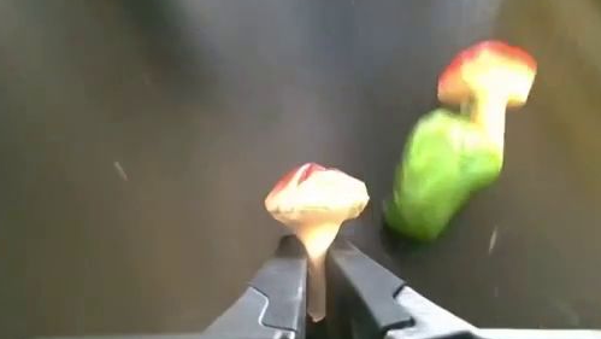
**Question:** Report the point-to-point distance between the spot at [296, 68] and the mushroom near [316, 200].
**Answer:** 0.082 meters

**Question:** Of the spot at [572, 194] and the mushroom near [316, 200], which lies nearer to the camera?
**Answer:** The mushroom near [316, 200]

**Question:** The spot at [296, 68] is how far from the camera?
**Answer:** 0.168 meters

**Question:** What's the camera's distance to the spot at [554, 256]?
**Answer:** 0.126 meters

